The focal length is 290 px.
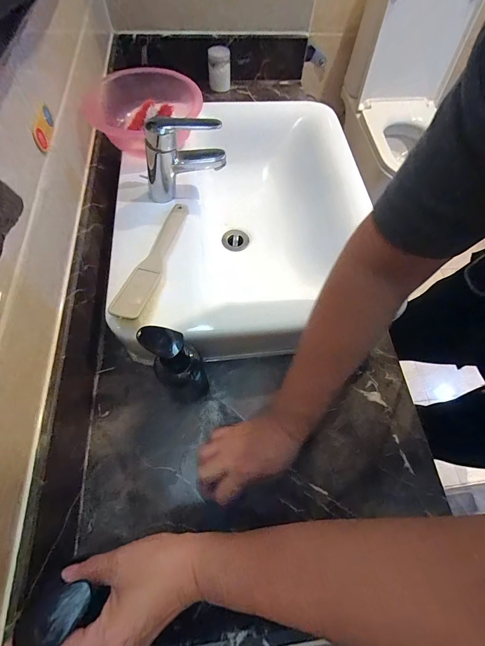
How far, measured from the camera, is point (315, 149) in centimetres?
64.0

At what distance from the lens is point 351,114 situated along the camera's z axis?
1.288 metres

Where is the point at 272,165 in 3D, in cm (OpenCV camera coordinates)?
(6.4, -34.1, 63.5)

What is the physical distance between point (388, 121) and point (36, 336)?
1533mm

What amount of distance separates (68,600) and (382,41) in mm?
1629

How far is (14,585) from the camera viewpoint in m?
0.280

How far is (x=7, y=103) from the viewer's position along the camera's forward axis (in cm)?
31.3

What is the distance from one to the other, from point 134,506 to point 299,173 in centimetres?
68.7

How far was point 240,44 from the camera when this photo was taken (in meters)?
0.774

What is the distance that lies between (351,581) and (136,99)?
802 millimetres

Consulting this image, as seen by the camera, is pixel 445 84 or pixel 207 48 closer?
pixel 207 48

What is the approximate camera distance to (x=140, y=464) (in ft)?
1.366

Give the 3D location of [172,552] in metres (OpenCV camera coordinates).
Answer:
(-0.059, 0.195, 0.249)

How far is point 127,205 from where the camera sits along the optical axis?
489 mm

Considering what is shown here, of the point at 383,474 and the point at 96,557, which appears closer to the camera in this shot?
the point at 96,557

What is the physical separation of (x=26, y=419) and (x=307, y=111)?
2.405ft

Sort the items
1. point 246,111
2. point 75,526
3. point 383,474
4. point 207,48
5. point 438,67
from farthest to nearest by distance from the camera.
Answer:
point 438,67 → point 207,48 → point 246,111 → point 383,474 → point 75,526

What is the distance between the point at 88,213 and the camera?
497 mm

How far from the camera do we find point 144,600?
0.748 ft

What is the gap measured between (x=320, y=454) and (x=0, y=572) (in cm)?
37.6

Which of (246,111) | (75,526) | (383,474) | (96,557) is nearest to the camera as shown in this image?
(96,557)

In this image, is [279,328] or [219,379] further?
[219,379]

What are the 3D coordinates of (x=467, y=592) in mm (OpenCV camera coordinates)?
(139, 166, 182)
